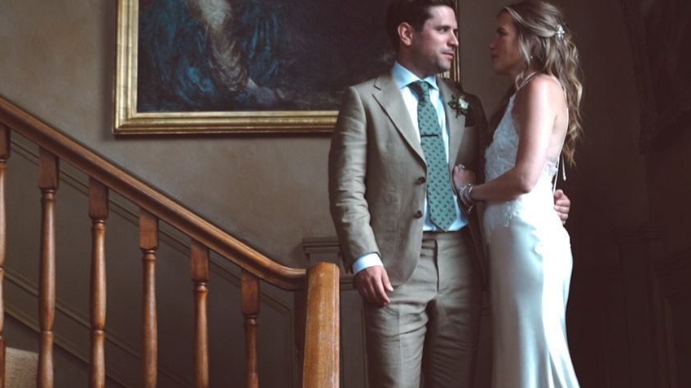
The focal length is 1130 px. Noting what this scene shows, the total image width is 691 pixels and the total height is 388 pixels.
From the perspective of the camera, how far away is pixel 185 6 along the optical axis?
16.6 ft

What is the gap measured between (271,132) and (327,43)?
1.51ft

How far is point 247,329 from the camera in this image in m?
3.31

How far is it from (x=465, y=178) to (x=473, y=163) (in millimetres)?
121

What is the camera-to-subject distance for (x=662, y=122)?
419 centimetres

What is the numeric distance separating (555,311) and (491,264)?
25cm

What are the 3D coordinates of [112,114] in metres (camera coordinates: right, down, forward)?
(-0.98, -0.34, 5.02)

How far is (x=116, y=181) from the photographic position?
11.3ft

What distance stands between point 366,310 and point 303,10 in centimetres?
201

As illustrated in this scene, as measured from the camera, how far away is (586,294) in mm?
4645

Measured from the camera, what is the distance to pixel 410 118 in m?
3.54

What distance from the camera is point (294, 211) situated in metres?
4.92

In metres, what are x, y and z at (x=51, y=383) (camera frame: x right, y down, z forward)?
(-0.83, 0.54, 3.39)

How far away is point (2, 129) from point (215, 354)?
60.8 inches

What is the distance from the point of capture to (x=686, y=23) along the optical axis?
3.88 metres

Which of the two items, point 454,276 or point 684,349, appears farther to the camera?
point 684,349

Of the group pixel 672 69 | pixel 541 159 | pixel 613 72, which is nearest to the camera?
pixel 541 159

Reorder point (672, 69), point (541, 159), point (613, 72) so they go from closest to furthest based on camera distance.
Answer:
point (541, 159)
point (672, 69)
point (613, 72)

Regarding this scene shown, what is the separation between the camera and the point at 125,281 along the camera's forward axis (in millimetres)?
4920

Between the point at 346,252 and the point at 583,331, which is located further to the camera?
the point at 583,331

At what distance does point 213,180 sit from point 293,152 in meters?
0.36

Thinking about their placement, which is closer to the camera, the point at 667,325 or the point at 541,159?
the point at 541,159

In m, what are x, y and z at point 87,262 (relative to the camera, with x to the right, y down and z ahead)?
(-1.06, 0.28, 4.89)
